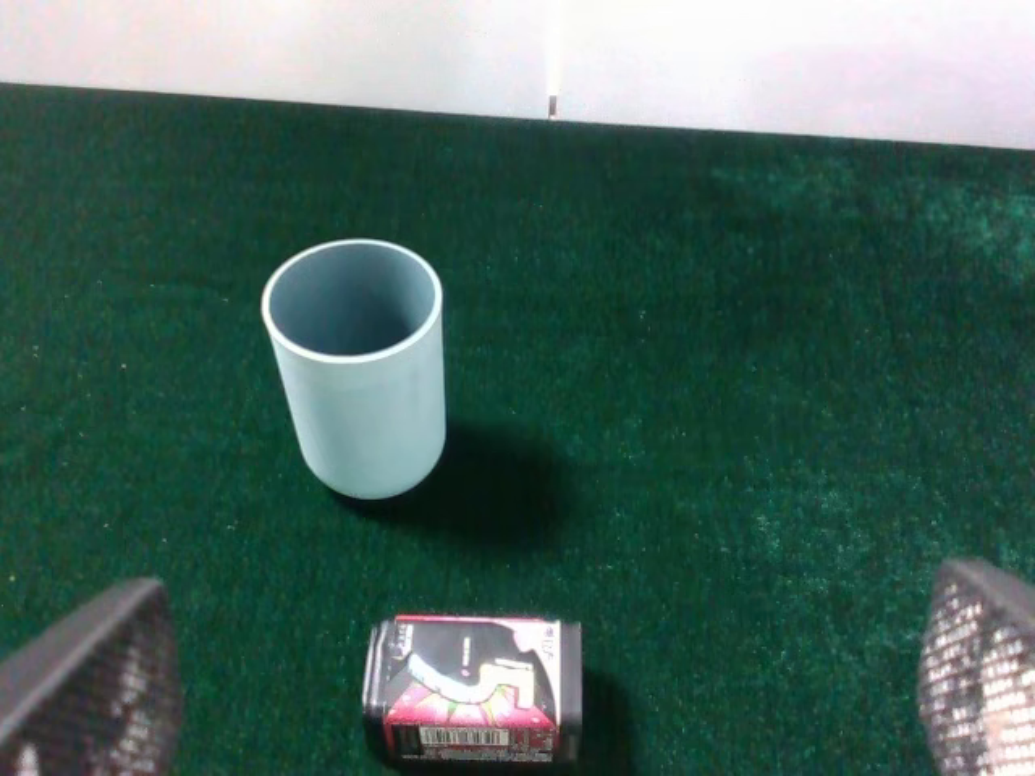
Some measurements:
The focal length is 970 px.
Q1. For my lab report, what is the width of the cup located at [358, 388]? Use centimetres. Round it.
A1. 7

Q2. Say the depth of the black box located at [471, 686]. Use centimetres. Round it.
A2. 35

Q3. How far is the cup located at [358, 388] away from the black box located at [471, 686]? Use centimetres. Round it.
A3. 12

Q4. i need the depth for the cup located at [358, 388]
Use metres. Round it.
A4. 0.38

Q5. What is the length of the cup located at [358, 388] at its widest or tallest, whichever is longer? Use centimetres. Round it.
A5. 11

